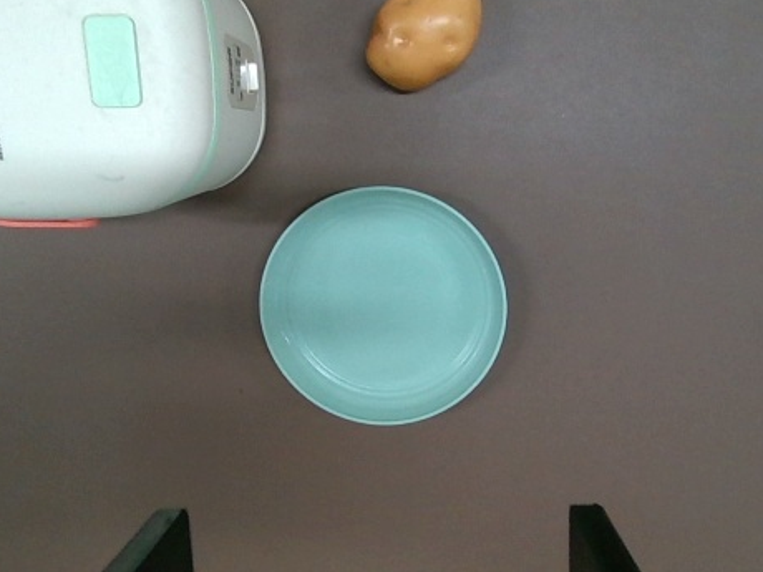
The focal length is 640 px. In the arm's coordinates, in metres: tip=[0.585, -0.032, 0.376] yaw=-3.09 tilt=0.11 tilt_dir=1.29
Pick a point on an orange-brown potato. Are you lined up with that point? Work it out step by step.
Orange-brown potato: pixel (423, 30)
Spot straight below the gripper: (432, 244)
Error right in the picture ≈ -0.001 m
Error up in the picture ≈ 0.155 m
Picture right, in the arm's axes = (cos(yaw), sin(yaw)) = (cos(-3.09), sin(-3.09)) = (-0.999, -0.052)
Picture up, in the arm's axes = (-sin(yaw), cos(yaw)) = (0.052, -0.999)
Move = error right × picture right + error up × picture up = -0.001 × (-0.999, -0.052) + 0.155 × (0.052, -0.999) = (0.009, -0.155) m
Target = tip + move = (0.585, -0.032) + (0.009, -0.155) = (0.594, -0.187) m
Length of the move = √(0.009² + (-0.155)²) = 0.155 m
Lined up (within 0.02 m)? 0.155 ≥ 0.02, so no
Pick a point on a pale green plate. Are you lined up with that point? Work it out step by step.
Pale green plate: pixel (383, 305)
Spot straight below the gripper: (432, 244)
Error right in the picture ≈ -0.041 m
Error up in the picture ≈ -0.051 m
Picture right, in the arm's axes = (cos(yaw), sin(yaw)) = (cos(-3.09), sin(-3.09)) = (-0.999, -0.052)
Picture up, in the arm's axes = (-sin(yaw), cos(yaw)) = (0.052, -0.999)
Move = error right × picture right + error up × picture up = -0.041 × (-0.999, -0.052) + (-0.051) × (0.052, -0.999) = (0.038, 0.053) m
Target = tip + move = (0.585, -0.032) + (0.038, 0.053) = (0.623, 0.021) m
Length of the move = √(0.038² + 0.053²) = 0.065 m
Lined up (within 0.02 m)? 0.065 ≥ 0.02, so no
